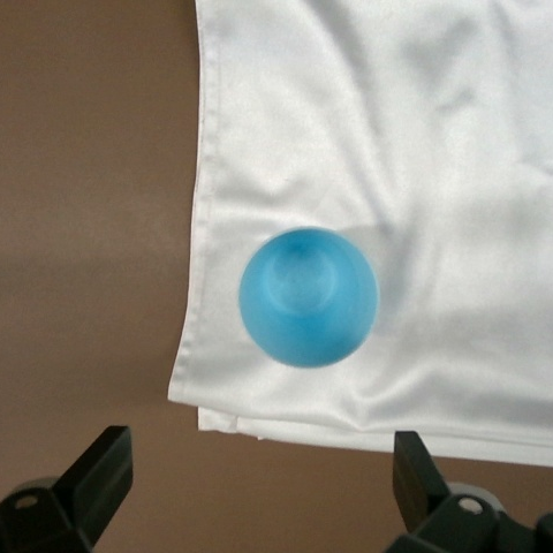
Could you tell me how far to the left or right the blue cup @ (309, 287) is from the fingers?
Right: 19 mm
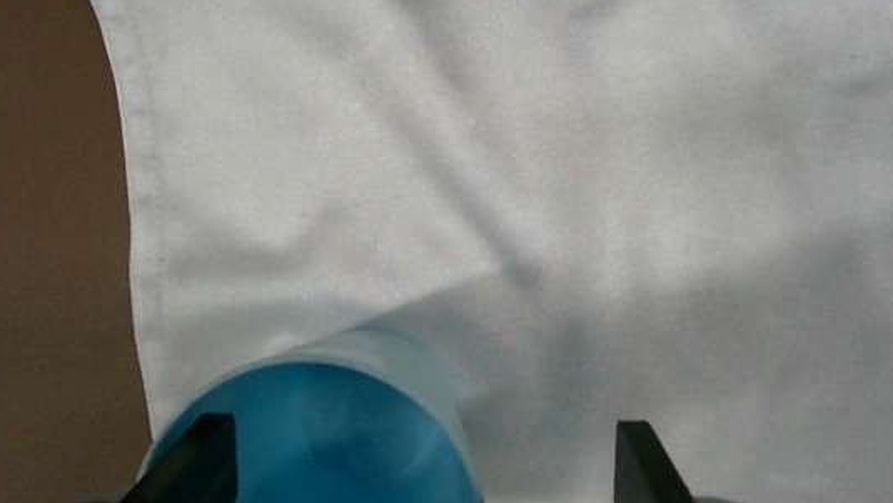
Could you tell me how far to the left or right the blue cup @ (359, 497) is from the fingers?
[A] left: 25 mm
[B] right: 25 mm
[A] left: 25 mm
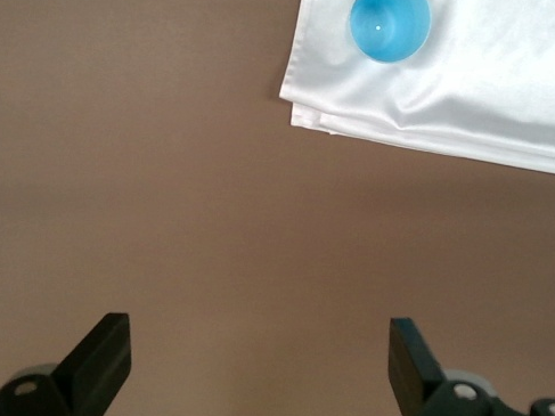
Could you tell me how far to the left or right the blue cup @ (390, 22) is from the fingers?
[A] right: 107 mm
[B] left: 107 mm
[A] right: 107 mm
